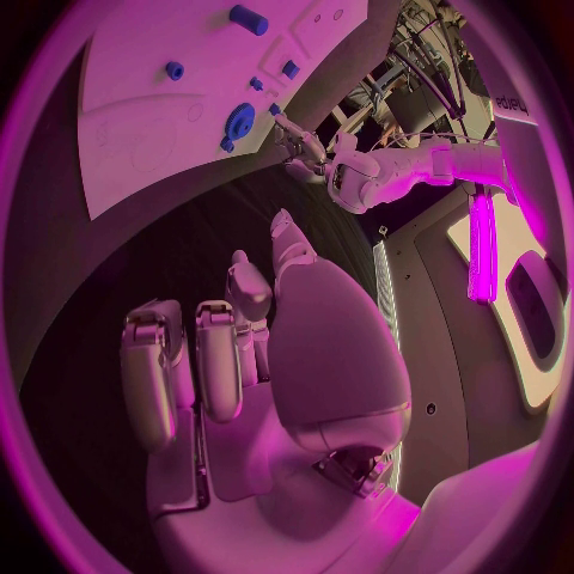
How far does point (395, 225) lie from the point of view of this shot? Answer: 229.7 cm
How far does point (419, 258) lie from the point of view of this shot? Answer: 158.7 cm
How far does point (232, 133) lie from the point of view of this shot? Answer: 21.9 cm
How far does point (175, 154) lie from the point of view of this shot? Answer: 16.8 cm
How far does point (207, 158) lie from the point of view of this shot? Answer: 23.6 cm
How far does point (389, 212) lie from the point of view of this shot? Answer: 225.8 cm
